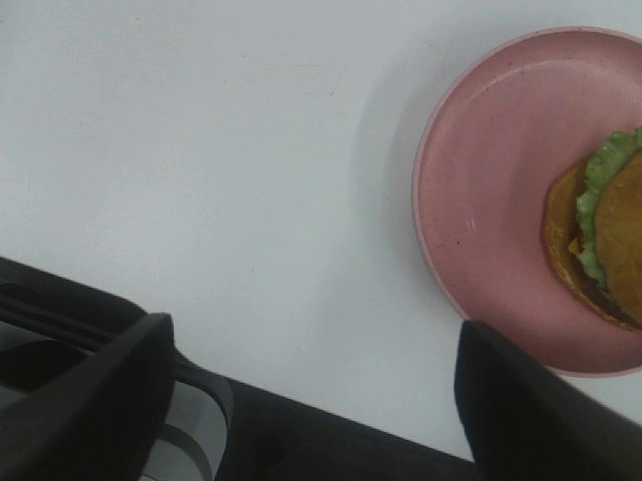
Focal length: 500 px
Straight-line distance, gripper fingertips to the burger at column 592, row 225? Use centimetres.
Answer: 20.2 cm
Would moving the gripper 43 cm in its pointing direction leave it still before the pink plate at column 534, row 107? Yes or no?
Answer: no
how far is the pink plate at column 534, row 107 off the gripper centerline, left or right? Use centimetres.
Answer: right: 13.6 cm
